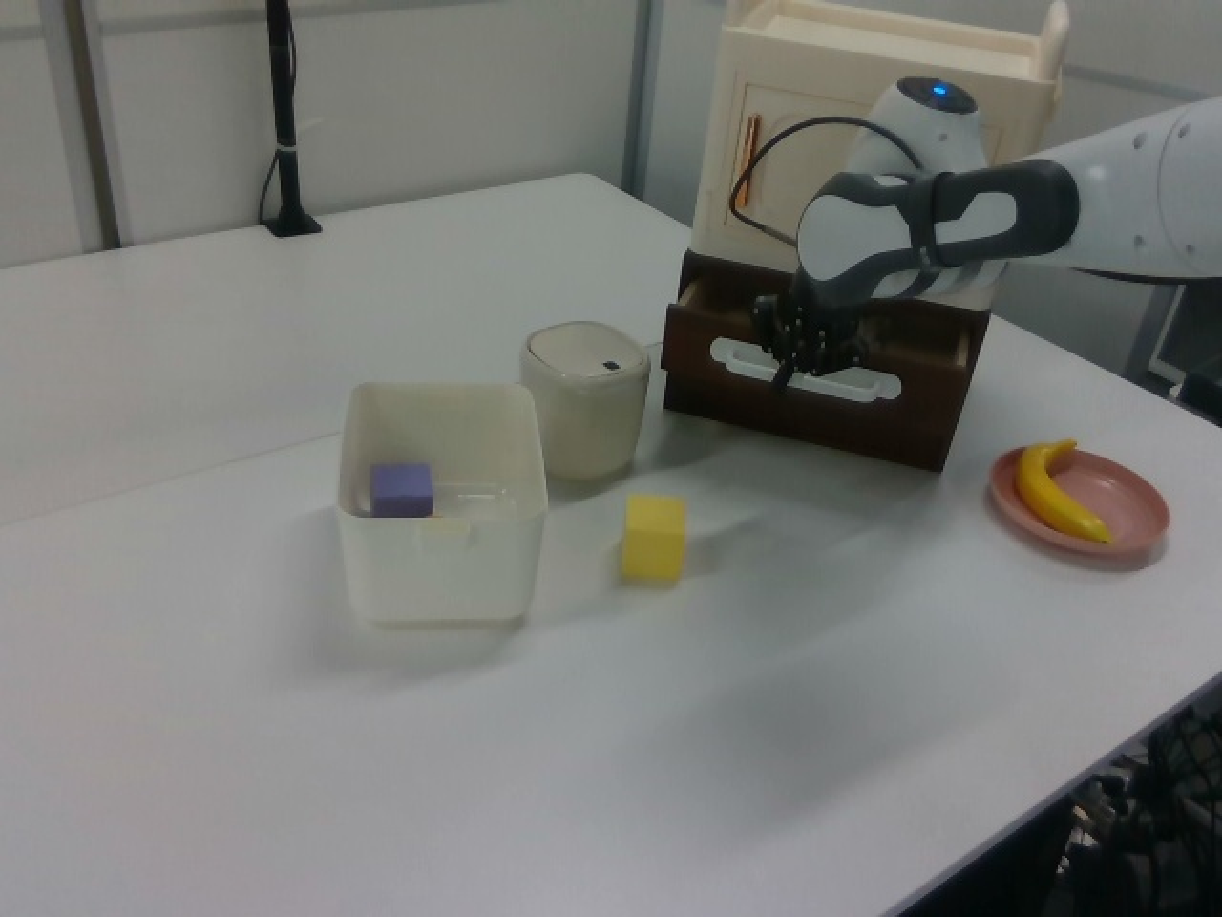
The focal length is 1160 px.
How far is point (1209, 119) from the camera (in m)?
0.681
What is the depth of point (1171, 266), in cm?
72.4
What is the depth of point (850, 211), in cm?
87.7
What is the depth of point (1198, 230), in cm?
68.6
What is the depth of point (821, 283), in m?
0.917
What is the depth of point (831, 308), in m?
1.083
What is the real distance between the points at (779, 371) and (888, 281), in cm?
30.0
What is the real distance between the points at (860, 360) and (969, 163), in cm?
25.6
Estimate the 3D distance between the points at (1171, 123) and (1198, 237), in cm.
7.5
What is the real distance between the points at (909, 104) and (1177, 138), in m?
0.273
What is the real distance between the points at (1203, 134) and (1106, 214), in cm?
7.1
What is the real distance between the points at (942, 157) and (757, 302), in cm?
26.2
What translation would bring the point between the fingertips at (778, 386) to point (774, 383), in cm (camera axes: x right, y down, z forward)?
-0.6, -0.3, -1.5
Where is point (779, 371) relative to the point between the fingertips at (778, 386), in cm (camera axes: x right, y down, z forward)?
-0.2, -1.4, -2.7
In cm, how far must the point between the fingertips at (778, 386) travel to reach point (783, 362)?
4.6
